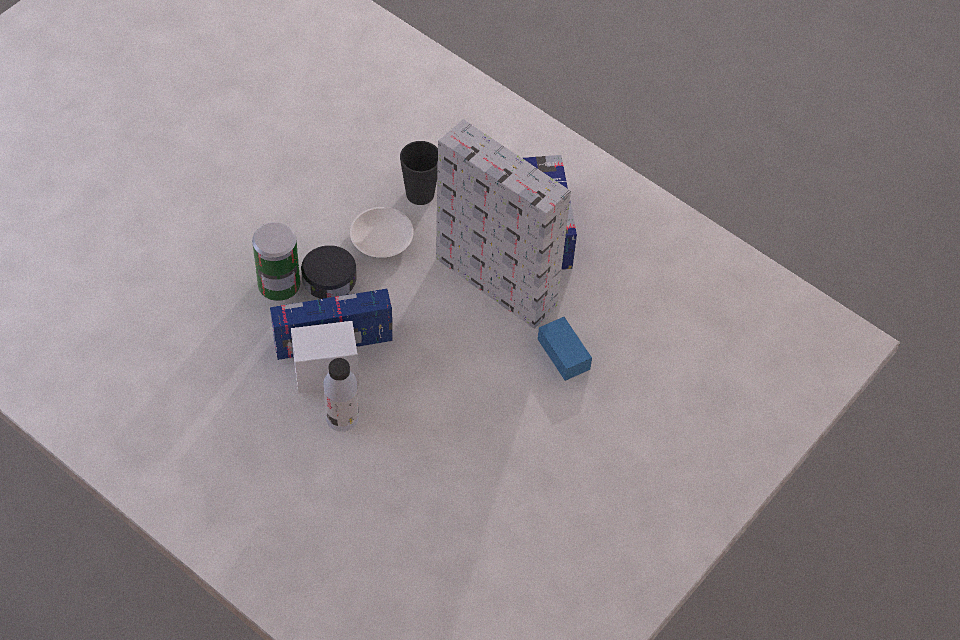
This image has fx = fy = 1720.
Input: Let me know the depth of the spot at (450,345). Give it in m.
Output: 2.6
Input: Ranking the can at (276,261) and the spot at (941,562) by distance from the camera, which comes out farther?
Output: spot at (941,562)
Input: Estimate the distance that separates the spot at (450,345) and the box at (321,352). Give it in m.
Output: 0.2
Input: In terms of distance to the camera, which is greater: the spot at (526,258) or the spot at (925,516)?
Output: spot at (925,516)
